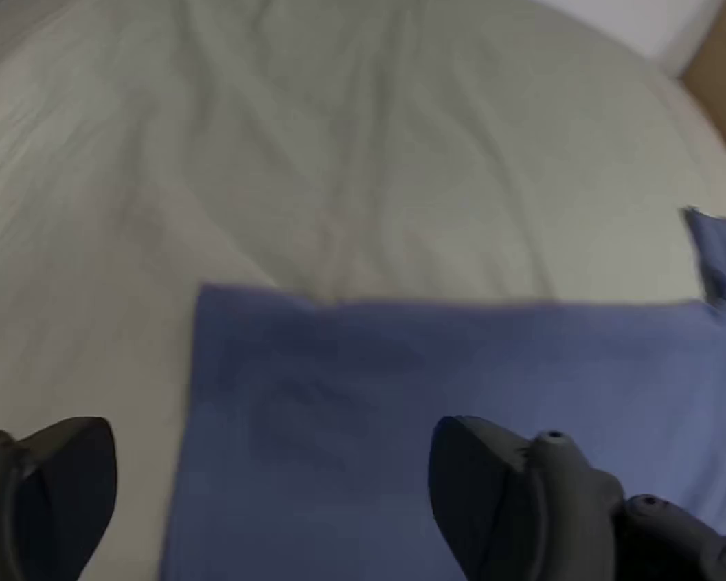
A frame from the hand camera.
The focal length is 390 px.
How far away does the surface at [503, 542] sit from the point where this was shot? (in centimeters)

6.6 centimeters.

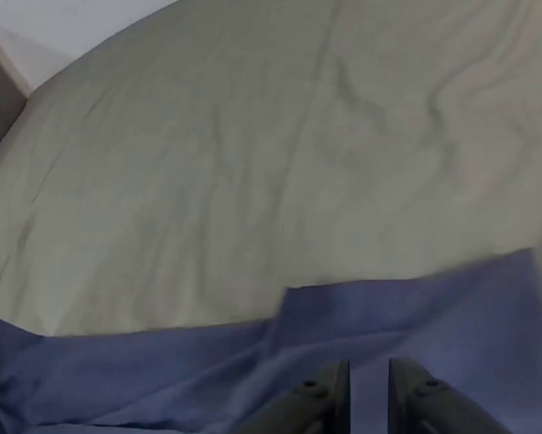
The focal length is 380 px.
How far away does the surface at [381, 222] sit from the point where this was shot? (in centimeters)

27.6 centimeters.

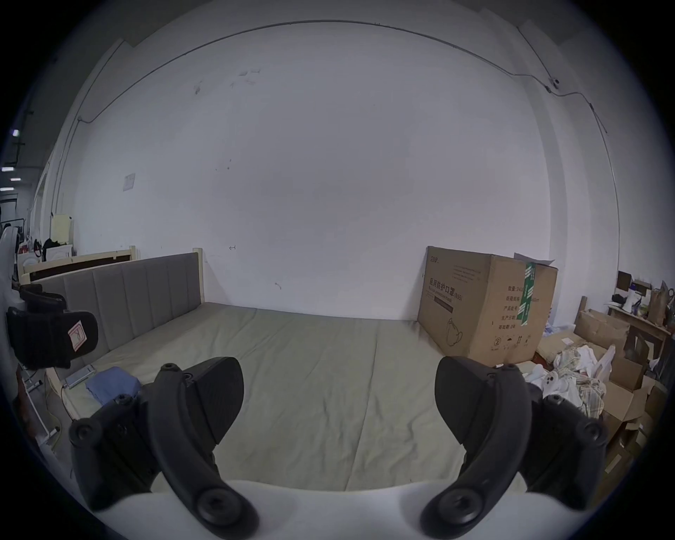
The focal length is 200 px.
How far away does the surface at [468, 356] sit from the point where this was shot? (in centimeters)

64.9 centimeters.

